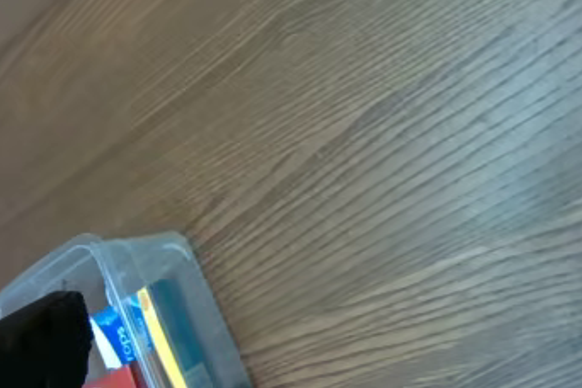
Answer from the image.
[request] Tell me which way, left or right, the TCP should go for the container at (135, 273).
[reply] Left
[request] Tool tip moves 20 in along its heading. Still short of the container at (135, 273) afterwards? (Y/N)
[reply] N
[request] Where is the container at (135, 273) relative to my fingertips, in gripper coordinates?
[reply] 6.3 in to the left, 8.2 in down, 10.2 in forward
